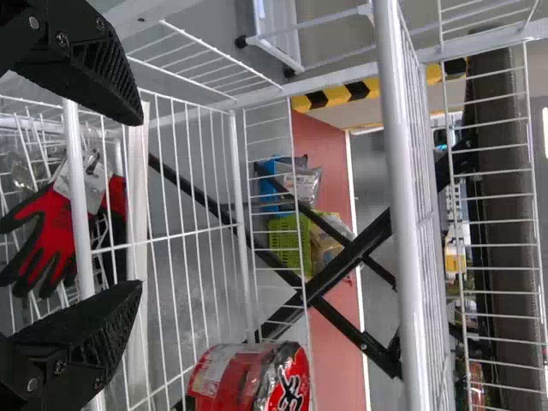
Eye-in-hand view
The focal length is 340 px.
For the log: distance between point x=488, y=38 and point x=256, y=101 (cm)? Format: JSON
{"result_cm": 28.6}
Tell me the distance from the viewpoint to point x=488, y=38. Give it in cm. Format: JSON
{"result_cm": 34.9}
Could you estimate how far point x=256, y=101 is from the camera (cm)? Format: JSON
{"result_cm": 48.5}
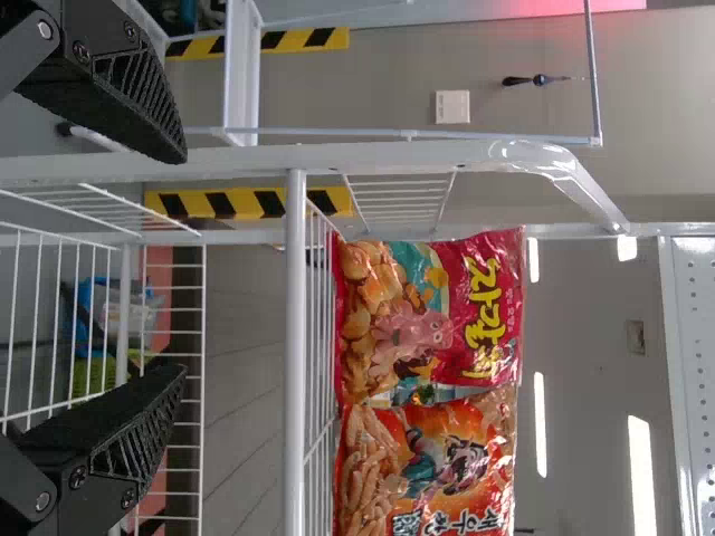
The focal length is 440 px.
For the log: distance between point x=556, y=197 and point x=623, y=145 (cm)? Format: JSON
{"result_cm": 28.1}
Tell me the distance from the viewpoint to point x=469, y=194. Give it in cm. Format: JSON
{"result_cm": 148.4}
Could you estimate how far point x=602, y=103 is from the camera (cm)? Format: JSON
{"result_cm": 146.9}
